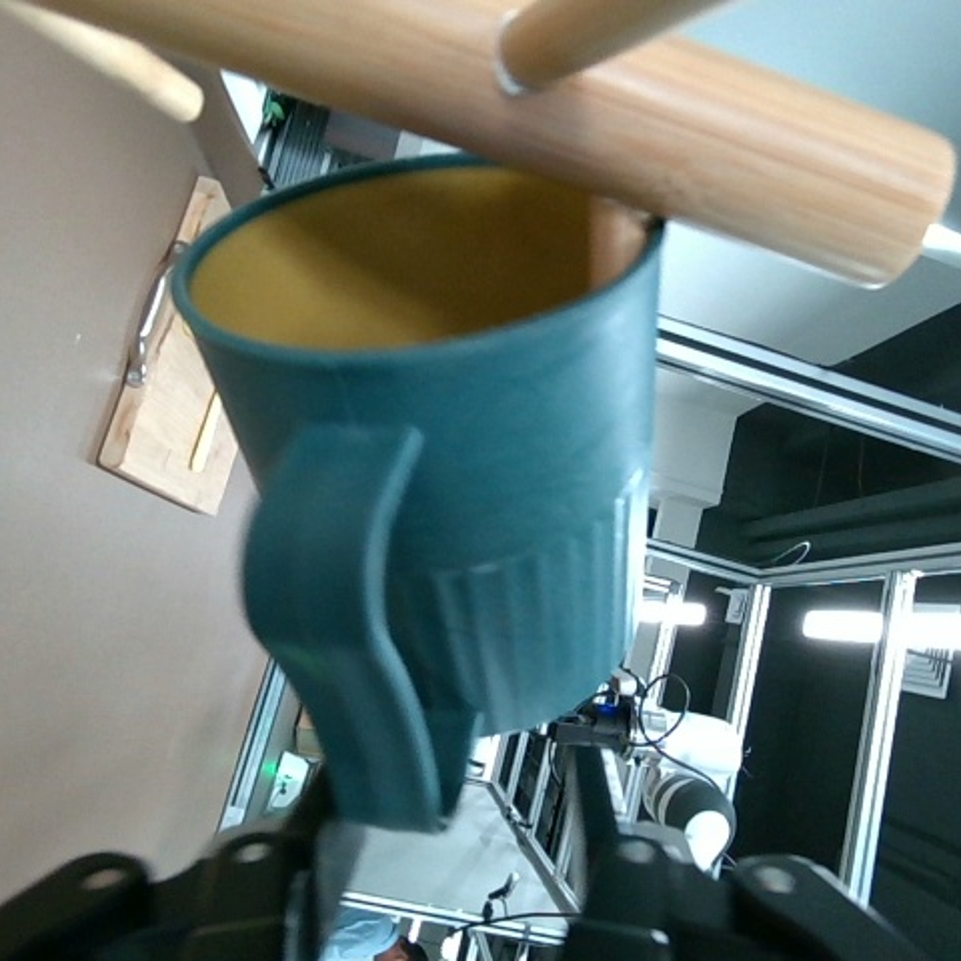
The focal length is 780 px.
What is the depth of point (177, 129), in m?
0.533
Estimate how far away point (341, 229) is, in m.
0.149
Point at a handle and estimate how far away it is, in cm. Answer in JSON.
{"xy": [335, 489], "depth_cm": 10.3}
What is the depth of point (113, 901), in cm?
10.2
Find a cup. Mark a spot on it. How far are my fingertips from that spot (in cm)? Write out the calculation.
Where the fingertips would meet: pixel (467, 782), depth ≈ 16.4 cm
Cup: pixel (433, 375), depth ≈ 10.2 cm
Ahead = object depth - fingertip depth = 10.2 - 16.4 = -6.2 cm
Right of the fingertips ≈ -0.1 cm
Down from the fingertips ≈ -7.7 cm
Distance = √(ahead² + right² + down²) = √((-6.2)² + (-0.1)² + (-7.7)²) = 9.9 cm
